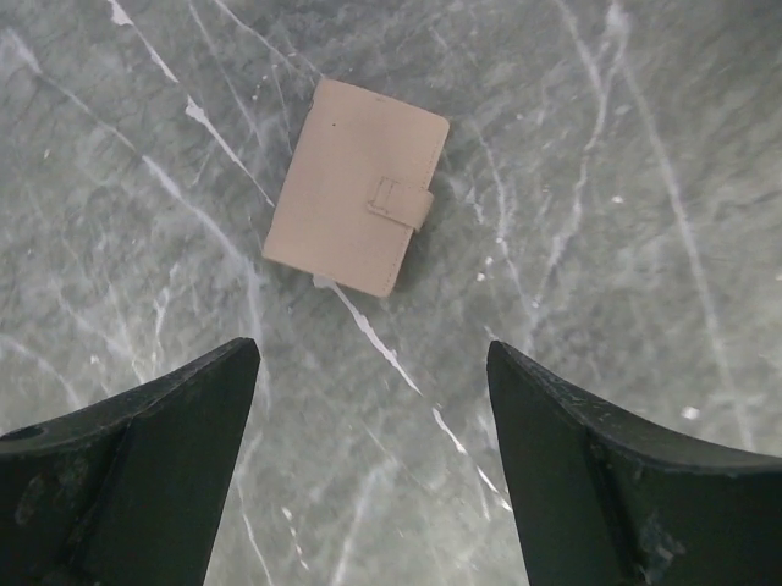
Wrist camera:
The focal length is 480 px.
**Question:** How far away does the tan card holder sit from the point where this was shot? Use cm.
**Answer:** 25.5

**Question:** For my lab report, what is the width of the tan card holder? Use cm.
**Answer:** 7.8

